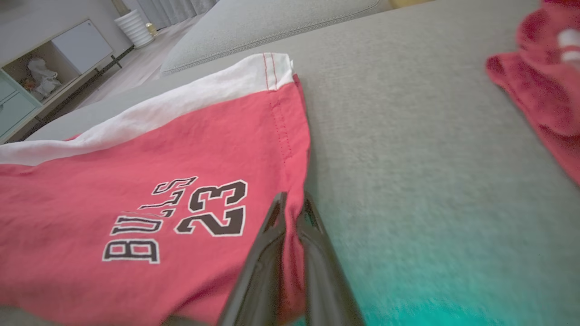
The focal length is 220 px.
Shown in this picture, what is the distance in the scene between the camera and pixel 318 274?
63 millimetres

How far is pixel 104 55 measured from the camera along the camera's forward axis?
7.084ft

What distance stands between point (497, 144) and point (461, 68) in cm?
6.5

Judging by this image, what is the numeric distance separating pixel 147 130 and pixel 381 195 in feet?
0.532

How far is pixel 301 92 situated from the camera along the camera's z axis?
145 mm

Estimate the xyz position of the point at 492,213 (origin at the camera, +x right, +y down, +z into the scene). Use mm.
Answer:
(75, 12, 81)

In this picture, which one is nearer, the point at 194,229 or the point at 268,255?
the point at 268,255

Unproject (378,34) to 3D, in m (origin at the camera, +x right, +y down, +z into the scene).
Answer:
(0.078, -0.131, 0.196)

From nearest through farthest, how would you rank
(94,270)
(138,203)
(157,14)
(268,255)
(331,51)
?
(268,255), (94,270), (138,203), (331,51), (157,14)

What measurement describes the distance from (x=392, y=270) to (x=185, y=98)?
0.160 metres

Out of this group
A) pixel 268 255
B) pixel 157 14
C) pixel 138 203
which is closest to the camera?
pixel 268 255

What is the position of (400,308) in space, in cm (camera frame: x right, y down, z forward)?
(3.7, 4.2, 7.3)

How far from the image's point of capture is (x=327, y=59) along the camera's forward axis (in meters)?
0.186

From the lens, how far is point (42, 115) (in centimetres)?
167.8

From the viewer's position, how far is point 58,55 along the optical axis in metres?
1.797

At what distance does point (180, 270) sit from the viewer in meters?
0.088

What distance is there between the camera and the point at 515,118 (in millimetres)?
100

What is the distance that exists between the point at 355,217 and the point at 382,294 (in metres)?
0.030

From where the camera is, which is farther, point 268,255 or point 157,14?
point 157,14

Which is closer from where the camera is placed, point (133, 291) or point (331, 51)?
point (133, 291)

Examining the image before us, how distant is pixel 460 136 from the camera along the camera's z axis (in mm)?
103

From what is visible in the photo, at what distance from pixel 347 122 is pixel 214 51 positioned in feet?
1.531

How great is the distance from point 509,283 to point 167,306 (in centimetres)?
11.8
